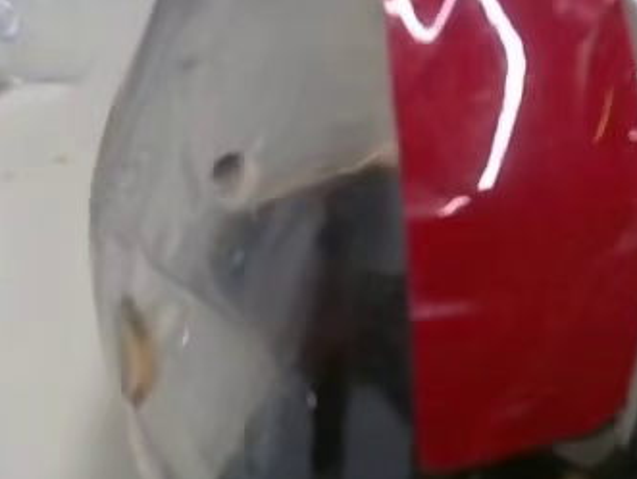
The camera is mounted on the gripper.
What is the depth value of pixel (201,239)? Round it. 14 centimeters
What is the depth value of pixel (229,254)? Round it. 13 centimeters
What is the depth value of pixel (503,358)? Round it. 10 centimeters
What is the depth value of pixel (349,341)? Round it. 11 centimeters
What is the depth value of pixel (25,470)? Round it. 18 centimeters
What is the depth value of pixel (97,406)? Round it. 20 centimeters
